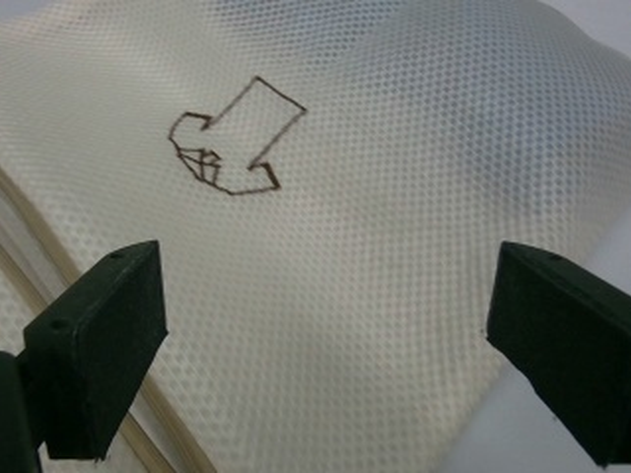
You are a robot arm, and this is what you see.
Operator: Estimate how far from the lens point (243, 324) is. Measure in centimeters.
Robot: Roughly 15.6 cm from the viewpoint.
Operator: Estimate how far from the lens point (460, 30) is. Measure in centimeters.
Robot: Roughly 20.7 cm from the viewpoint.
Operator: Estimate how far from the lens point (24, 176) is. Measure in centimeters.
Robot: Roughly 17.0 cm from the viewpoint.
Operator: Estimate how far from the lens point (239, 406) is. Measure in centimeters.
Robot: Roughly 14.2 cm from the viewpoint.
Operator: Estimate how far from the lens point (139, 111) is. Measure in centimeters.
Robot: Roughly 20.0 cm from the viewpoint.
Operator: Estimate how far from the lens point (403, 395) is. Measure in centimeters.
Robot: Roughly 15.4 cm from the viewpoint.
